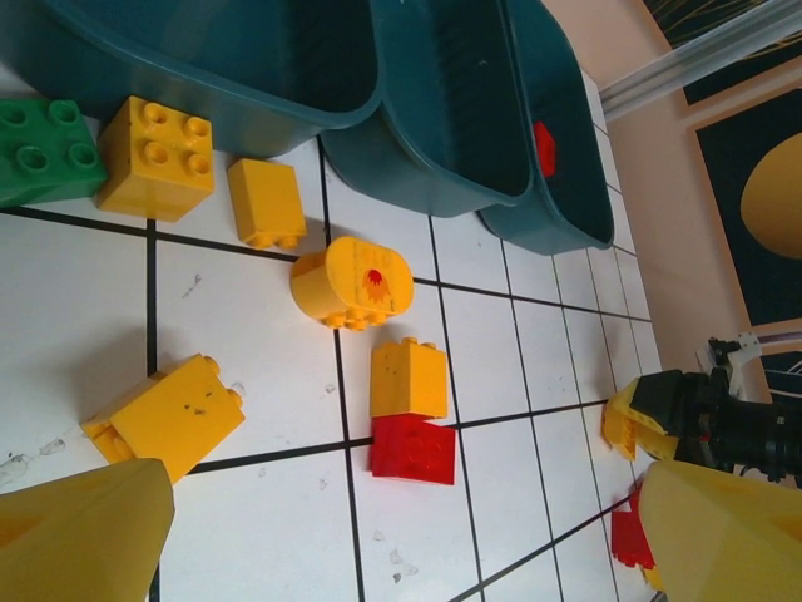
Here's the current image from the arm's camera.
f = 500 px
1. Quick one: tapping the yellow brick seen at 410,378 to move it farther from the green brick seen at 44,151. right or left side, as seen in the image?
Left
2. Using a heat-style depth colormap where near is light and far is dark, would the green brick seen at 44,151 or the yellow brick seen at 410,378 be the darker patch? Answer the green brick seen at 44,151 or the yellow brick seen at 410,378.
The yellow brick
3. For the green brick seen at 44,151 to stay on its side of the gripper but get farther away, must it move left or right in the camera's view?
Left
